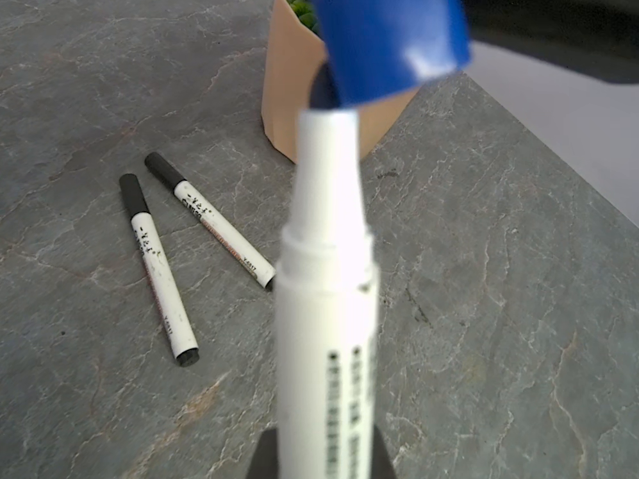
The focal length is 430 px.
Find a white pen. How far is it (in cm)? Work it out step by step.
Location: (163, 288)
Edges: (124, 175), (190, 363)
Span in the image = sqrt((190 - 124)^2 + (363 - 175)^2) = 199 px
Actual span ≈ 13.5 cm
Distance from the camera = focal length * actual span / span in the image = 430 * 13.5 / 199 = 29.2 cm
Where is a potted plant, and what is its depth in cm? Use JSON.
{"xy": [296, 45], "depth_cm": 30.7}
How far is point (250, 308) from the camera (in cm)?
29.9
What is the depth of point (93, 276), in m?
0.277
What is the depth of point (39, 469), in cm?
21.4
